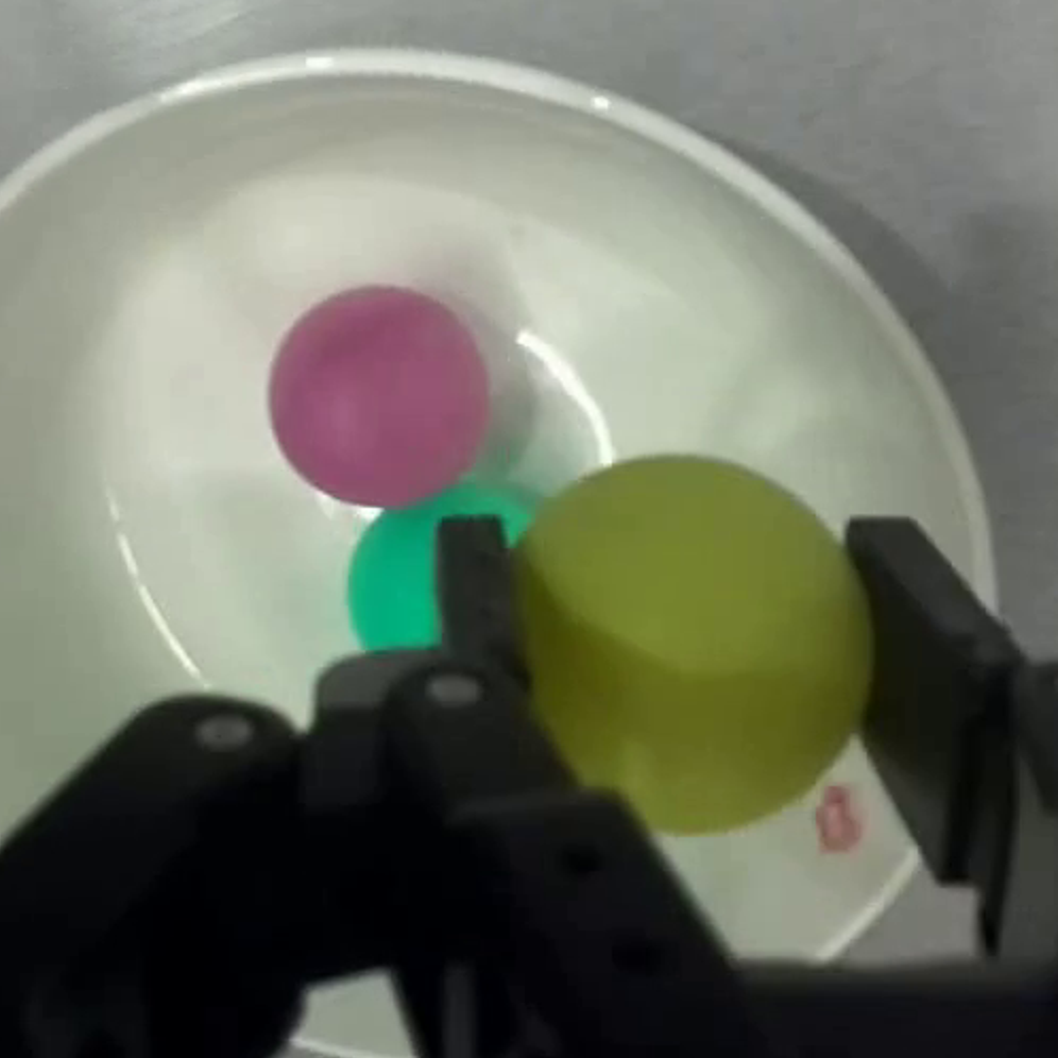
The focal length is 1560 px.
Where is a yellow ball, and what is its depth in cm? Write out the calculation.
Position in the image: (693, 642)
Opposite edges: (658, 458), (739, 827)
Size in pixels = sqrt((739 - 658)^2 + (827 - 458)^2) = 378 px
Real size ≈ 4.1 cm
Distance from the camera = focal length * real size / size in pixels = 1560 * 4.1 / 378 = 16.9 cm
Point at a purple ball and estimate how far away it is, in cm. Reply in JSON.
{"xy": [379, 396], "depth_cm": 27.5}
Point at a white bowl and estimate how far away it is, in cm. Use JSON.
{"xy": [15, 496], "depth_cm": 29.2}
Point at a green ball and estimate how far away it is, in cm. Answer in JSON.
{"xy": [402, 585], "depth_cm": 28.1}
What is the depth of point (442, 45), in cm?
28.5
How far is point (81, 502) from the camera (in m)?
0.305
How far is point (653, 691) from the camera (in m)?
0.160
